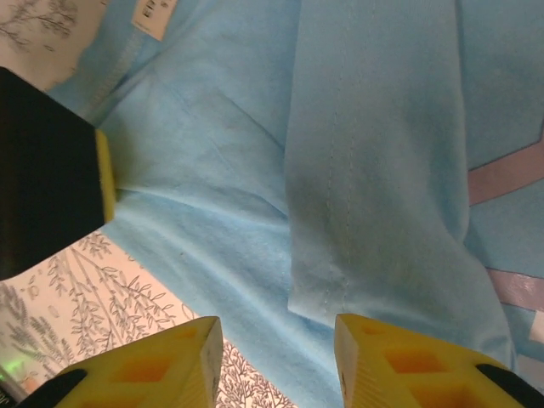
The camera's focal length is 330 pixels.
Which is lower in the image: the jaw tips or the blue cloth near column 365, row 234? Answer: the jaw tips
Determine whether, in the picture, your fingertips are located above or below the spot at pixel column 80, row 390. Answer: above
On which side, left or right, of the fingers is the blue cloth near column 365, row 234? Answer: right
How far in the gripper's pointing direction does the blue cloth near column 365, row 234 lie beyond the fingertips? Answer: 3.0 cm
